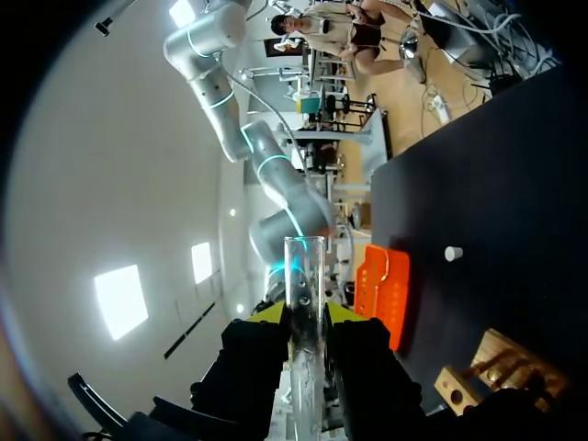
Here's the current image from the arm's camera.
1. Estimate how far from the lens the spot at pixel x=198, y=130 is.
265 cm
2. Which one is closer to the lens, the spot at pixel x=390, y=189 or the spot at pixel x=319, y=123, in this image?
The spot at pixel x=390, y=189
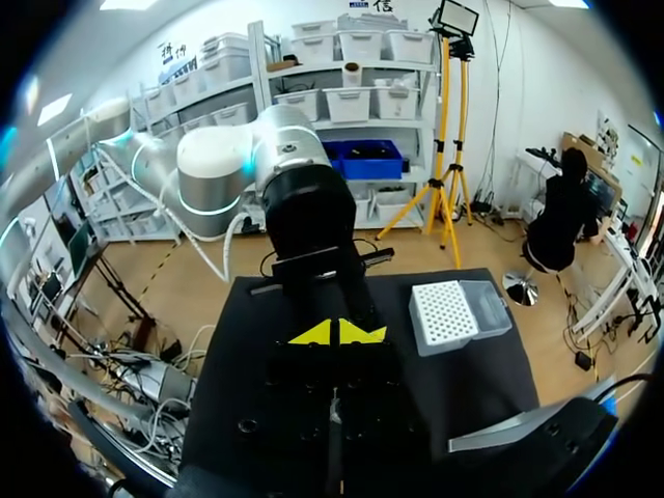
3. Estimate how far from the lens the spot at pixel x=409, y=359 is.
35 cm
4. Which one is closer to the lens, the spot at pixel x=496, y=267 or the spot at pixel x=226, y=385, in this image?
The spot at pixel x=226, y=385
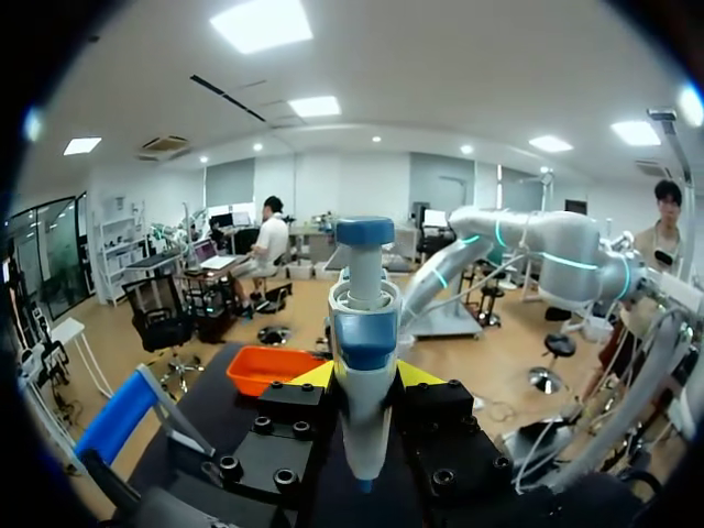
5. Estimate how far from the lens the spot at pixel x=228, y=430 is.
44 cm
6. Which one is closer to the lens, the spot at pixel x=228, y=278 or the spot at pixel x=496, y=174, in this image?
The spot at pixel x=228, y=278
